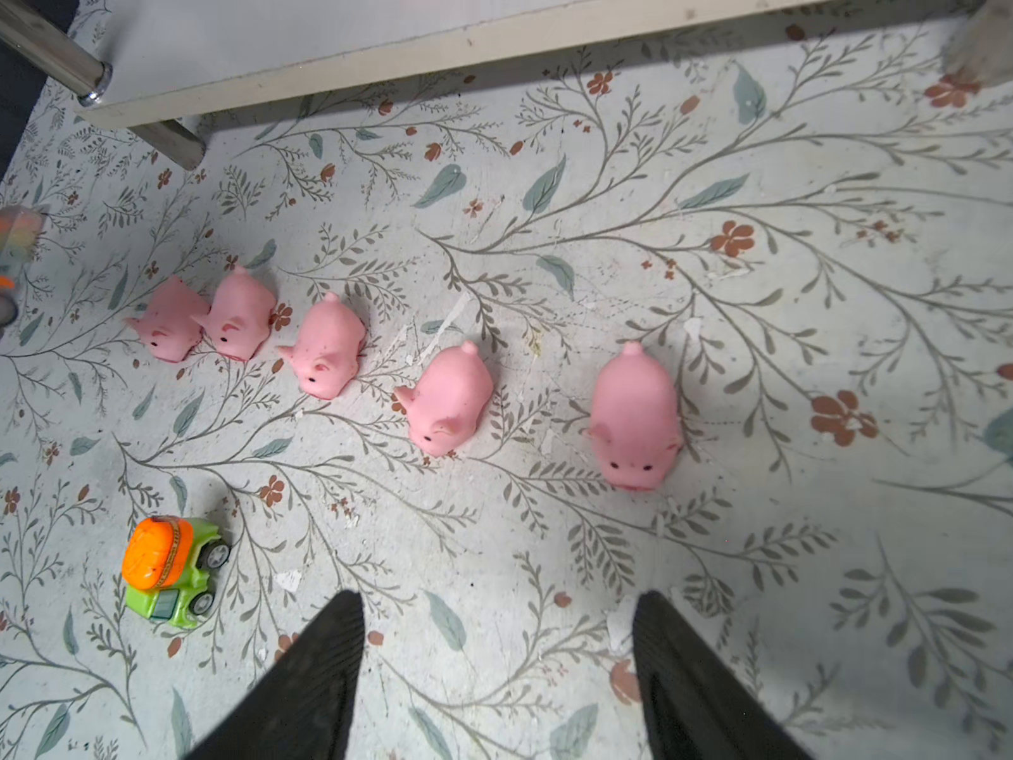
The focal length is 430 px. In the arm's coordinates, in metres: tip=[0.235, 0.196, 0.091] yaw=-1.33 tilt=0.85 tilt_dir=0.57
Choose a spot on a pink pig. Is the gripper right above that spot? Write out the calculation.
Pink pig: at (451, 394)
Where the gripper would land: (569, 573)
Error right in the image ≈ -0.040 m
Error up in the image ≈ 0.067 m
Image right, in the arm's axes = (cos(yaw), sin(yaw)) = (cos(-1.33), sin(-1.33)) = (0.238, -0.971)
Image up, in the arm's axes = (-sin(yaw), cos(yaw)) = (0.971, 0.238)
Move = error right × image right + error up × image up = -0.040 × (0.238, -0.971) + 0.067 × (0.971, 0.238) = (0.056, 0.055) m
Goal = tip + move = (0.235, 0.196) + (0.056, 0.055) = (0.291, 0.251) m
Length of the move = √(0.056² + 0.055²) = 0.078 m
Lined up (within 0.02 m)? 0.078 ≥ 0.02, so no
